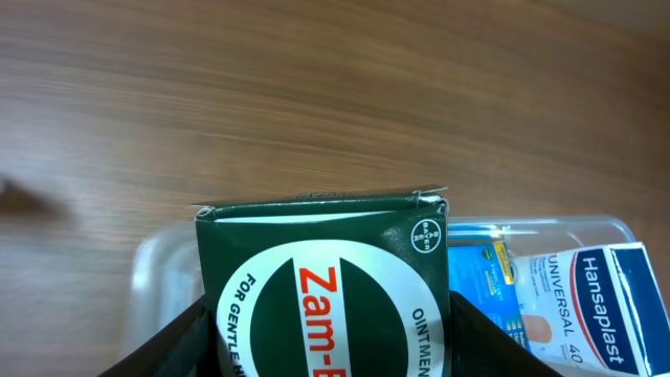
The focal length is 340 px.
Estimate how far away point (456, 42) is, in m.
0.40
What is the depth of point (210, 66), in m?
0.31
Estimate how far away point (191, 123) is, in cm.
28.6
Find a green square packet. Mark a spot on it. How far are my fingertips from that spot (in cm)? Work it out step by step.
Where the fingertips would meet: at (332, 309), depth ≈ 9.5 cm
Green square packet: at (325, 262), depth ≈ 7.4 cm
Forward = object depth − fingertip depth = 7.4 − 9.5 = -2.1 cm
Right of the fingertips ≈ -0.1 cm
Down from the fingertips ≈ -1.8 cm
Total distance = √(forward² + right² + down²) = √((-2.1)² + (-0.1)² + (-1.8)²) = 2.8 cm
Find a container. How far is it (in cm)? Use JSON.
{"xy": [165, 287], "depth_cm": 24.4}
